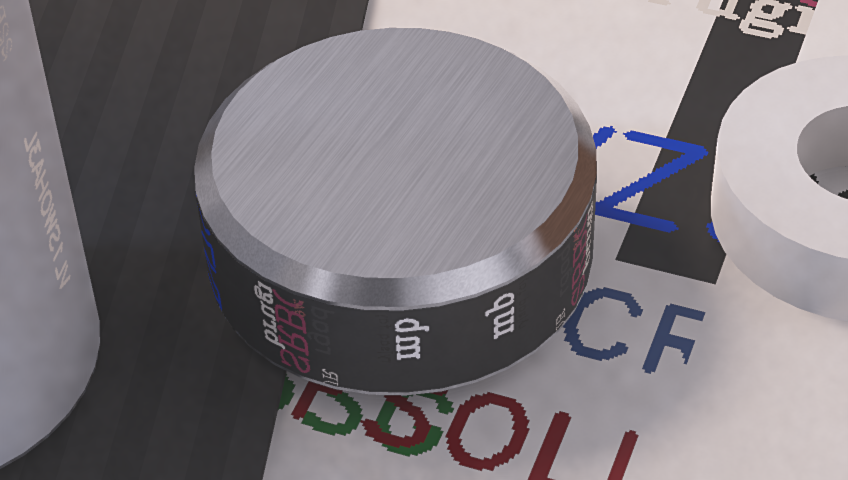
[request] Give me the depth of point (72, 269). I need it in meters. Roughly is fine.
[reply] about 0.38 m
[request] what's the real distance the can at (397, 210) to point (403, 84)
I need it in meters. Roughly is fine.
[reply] about 0.04 m
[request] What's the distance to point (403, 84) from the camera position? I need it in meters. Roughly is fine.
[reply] about 0.41 m
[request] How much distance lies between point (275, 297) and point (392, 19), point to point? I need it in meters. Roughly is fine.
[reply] about 0.13 m
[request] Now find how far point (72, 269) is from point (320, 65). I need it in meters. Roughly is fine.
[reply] about 0.08 m
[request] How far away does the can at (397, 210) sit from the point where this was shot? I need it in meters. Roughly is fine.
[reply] about 0.39 m
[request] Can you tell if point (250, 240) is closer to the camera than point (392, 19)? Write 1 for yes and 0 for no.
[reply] 1
